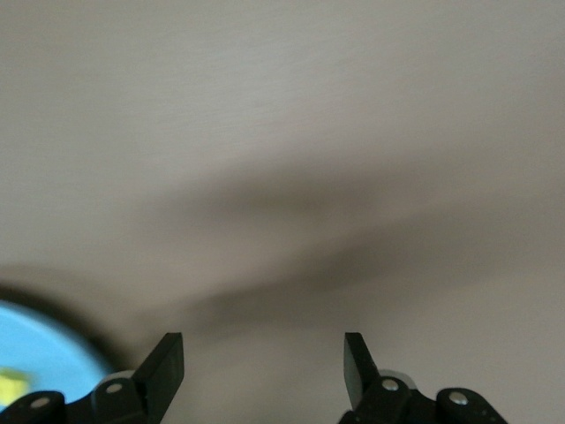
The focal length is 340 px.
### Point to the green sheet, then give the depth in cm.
No green sheet in this image.

### What left/right and up/down correction puts the blue plate at (40, 349) dead ahead of the jaws?
13.9cm to the left; 2.3cm down.

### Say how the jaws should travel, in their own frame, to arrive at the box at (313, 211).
Box not visible.

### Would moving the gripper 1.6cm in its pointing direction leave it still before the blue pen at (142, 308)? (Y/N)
Blue pen not found.

